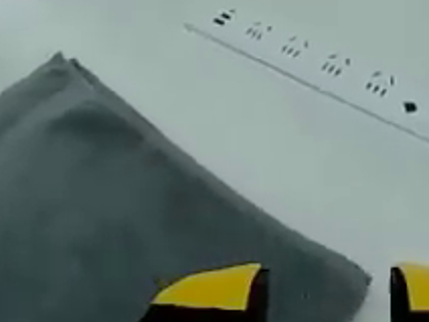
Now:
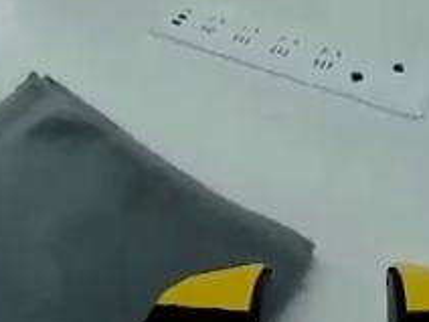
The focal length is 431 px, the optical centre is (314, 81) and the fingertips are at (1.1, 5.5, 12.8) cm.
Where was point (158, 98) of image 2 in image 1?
[198, 101]
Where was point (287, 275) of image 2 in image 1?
[339, 306]
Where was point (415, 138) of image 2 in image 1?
out of view
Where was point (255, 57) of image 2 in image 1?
[305, 72]
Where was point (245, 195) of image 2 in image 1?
[289, 215]
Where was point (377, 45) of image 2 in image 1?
[420, 72]
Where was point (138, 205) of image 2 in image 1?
[176, 211]
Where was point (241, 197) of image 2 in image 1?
[285, 216]
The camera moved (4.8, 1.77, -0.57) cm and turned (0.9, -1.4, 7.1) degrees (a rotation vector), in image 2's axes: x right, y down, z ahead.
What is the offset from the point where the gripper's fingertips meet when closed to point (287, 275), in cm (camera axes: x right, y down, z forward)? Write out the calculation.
Same point in image 1: (339, 306)
Lens distortion: noticeable, but triangulation still works here
Corrected for the turn = (339, 306) rotated by (-0.9, 1.4, -7.1) degrees = (378, 310)
Parallax in x = 378 − 287 = 91 px
Pixels from centre = 378 − 314 = 64 px
Depth = (focal length × move right − pixels from centre × move ahead) ÷ parallax = (431 × 4.8 − 64 × (-0.57)) ÷ 91 = (2068.8 − (-36.48)) ÷ 91 = 2105.28 ÷ 91 = 23.1 cm
Right of the camera ≈ -1.6 cm
Down from the camera ≈ 11.3 cm
Offset = (right, down, depth) − fingertips = (-1.6, 11.3, 23.1) − (1.1, 5.5, 12.8) = (-2.7, 5.8, 10.3) cm
Between the fingers? no
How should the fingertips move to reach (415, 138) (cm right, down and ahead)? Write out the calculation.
Same point in image 1: out of view, so can't triangulate
Depth ≈ 28.2 cm
Right of the camera ≈ 6.8 cm
Down from the camera ≈ 3.8 cm
Offset = (right, down, depth) − fingertips = (6.8, 3.8, 28.2) − (1.1, 5.5, 12.8) = (5.7, -1.7, 15.4) cm
Between the fingers? no
